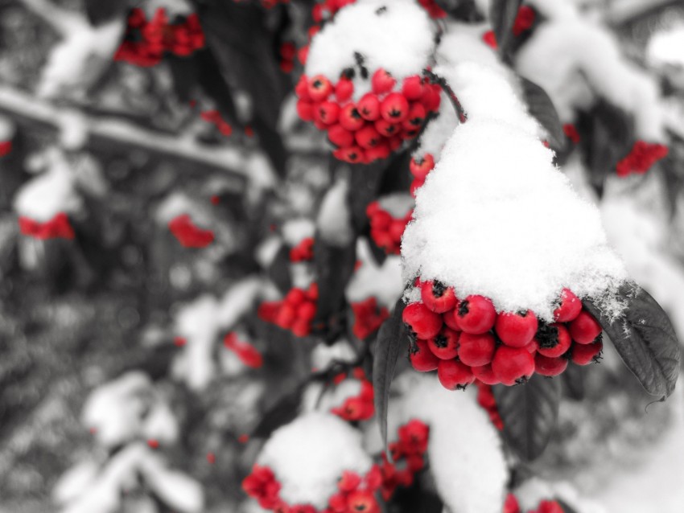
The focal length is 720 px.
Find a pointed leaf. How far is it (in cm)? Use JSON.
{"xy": [387, 363], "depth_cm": 14.7}
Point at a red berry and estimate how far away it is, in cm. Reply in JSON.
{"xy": [517, 328], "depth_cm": 12.7}
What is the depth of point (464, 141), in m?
0.148
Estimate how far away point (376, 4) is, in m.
0.192
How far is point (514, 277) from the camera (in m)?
0.131
